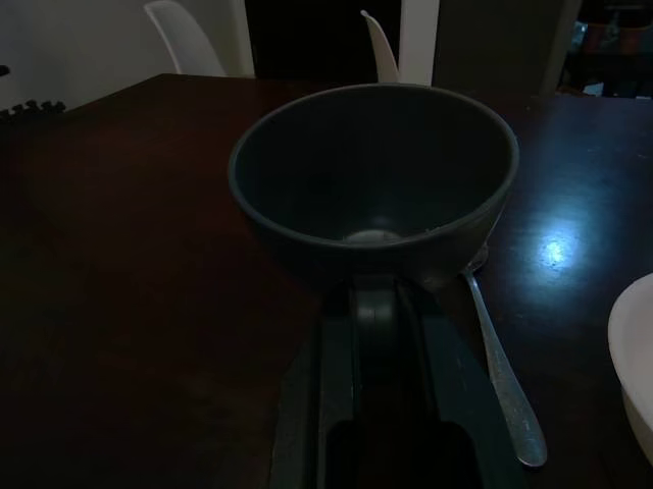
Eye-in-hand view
Distance from camera to the spot at pixel x=236, y=447: does it exceed 290 mm?
No
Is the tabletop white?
No, the tabletop is dark brown.
What's the length of the vector from the point near x=500, y=366 to the spot at pixel x=599, y=422? (in millimeters)
44 mm
How far is the spot at pixel x=631, y=274 from the spot at pixel x=387, y=278? (in millimeters)
231 mm
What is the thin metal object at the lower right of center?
It is a piece of metal cutlery, probably a spoon.
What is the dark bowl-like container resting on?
On the table.
